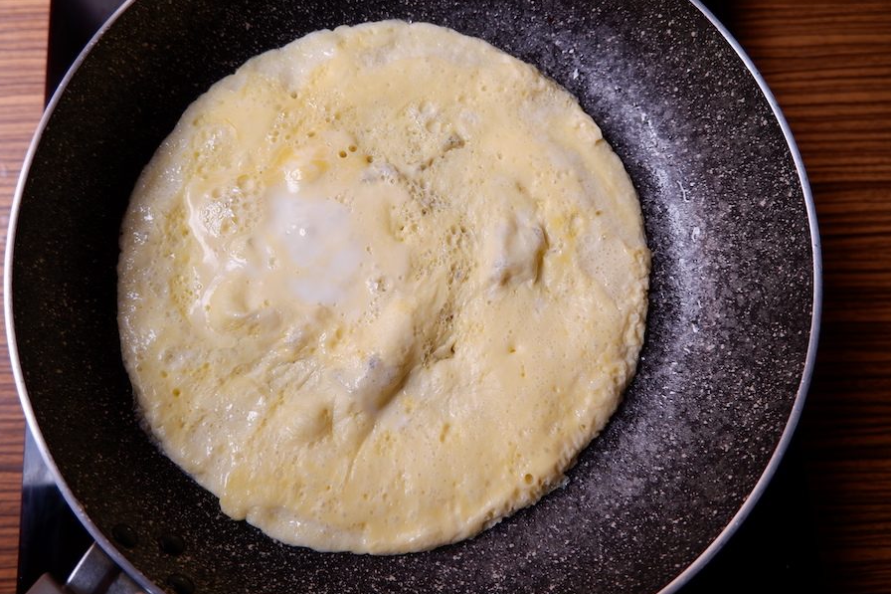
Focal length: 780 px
I want to know how far the surface at column 505, row 301 is from the camera. 26.1cm from the camera.
Tell which is farther away: the omelette or the surface at column 521, row 37. The surface at column 521, row 37, I'd say.
Estimate depth: the surface at column 544, row 17. That's 29.2cm.
I'd like the distance from the camera to the surface at column 25, row 483. Maybe 25.5cm.
